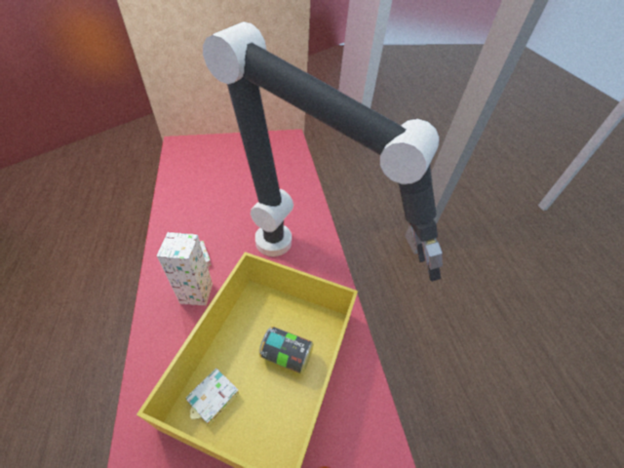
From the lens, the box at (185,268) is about 735 millimeters away.
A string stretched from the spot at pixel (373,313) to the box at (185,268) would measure 1333 millimeters.
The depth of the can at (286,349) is 717 millimeters.
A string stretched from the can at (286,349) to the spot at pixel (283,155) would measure 838 millimeters.
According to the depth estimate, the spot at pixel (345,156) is 2846 millimeters from the camera.
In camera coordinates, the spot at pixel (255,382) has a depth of 735 millimeters.
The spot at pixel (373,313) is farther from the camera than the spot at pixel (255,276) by 958 millimeters.
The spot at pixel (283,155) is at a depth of 1324 millimeters.
